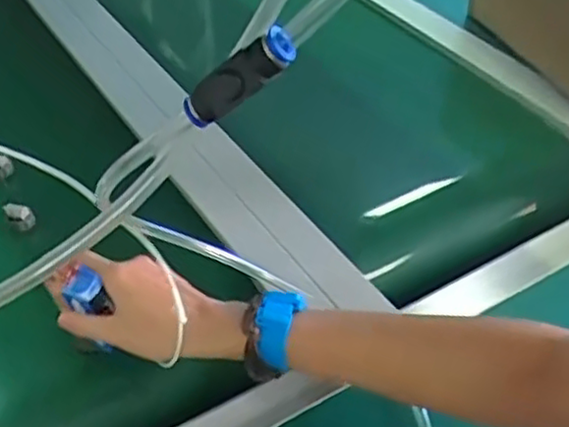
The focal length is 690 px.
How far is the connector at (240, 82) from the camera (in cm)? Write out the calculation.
Opposite edges: (189, 119), (289, 37)
Actual span ≈ 4.8 cm
Span in pixels = √((289 − 189)² + (119 − 37)²) = 129 px
Distance from the camera = focal length × actual span ÷ span in pixels = 690 × 4.8 ÷ 129 = 25.7 cm
